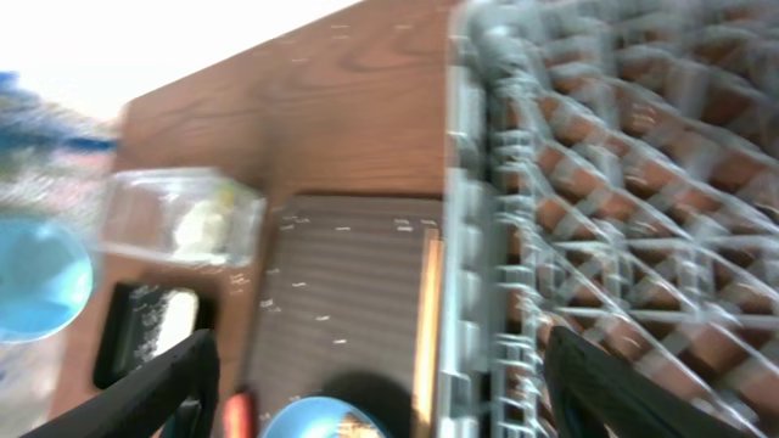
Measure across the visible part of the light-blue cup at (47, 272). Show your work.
Physical size ≈ 11.2 cm
Edges: (47, 219), (47, 335)
Size in the image = 335 − 219 = 116 px
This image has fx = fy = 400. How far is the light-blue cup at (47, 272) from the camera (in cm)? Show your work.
Distance = focal length × physical size ÷ size in the image = 400 × 11.2 ÷ 116 = 38.6 cm
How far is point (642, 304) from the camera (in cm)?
30.5
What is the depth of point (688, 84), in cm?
31.8
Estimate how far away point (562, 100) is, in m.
0.37
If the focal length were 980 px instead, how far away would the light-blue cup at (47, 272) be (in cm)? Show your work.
Distance = focal length × physical size ÷ size in the image = 980 × 11.2 ÷ 116 = 94.6 cm
